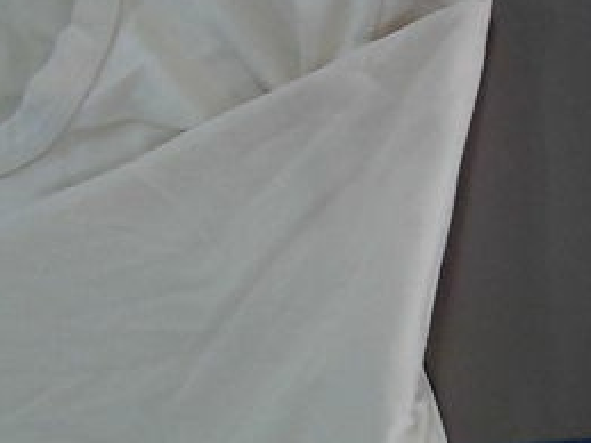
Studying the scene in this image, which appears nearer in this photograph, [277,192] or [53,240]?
[277,192]

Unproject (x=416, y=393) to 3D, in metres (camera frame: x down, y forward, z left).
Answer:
(0.050, 0.308, -0.035)

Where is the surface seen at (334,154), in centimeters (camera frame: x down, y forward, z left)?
(-2.1, 32.5, -1.2)

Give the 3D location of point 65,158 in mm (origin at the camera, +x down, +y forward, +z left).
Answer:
(-22, 386, 80)

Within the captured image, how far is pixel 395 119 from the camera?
0.312 meters

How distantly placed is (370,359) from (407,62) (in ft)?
0.291

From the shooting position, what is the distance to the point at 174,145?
35.9cm

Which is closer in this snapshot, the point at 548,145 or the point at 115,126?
the point at 548,145

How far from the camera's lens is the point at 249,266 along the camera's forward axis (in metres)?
0.344

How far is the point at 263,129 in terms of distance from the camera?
0.339 metres

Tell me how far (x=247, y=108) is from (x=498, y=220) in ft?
0.292

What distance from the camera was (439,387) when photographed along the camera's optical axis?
32.2 centimetres

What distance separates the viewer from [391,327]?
31.0 centimetres

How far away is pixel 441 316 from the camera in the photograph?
12.65 inches

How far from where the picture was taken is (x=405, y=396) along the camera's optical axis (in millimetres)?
305

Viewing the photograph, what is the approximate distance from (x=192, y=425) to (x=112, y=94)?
115 millimetres

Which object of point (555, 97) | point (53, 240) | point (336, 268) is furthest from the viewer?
point (53, 240)

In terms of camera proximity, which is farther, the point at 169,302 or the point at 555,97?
the point at 169,302

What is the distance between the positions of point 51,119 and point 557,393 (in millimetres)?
201

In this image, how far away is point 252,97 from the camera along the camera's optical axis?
0.350 metres

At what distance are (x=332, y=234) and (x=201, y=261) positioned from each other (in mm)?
51

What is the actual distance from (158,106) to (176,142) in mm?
16

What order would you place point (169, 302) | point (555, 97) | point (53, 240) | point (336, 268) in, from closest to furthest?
point (555, 97) → point (336, 268) → point (169, 302) → point (53, 240)
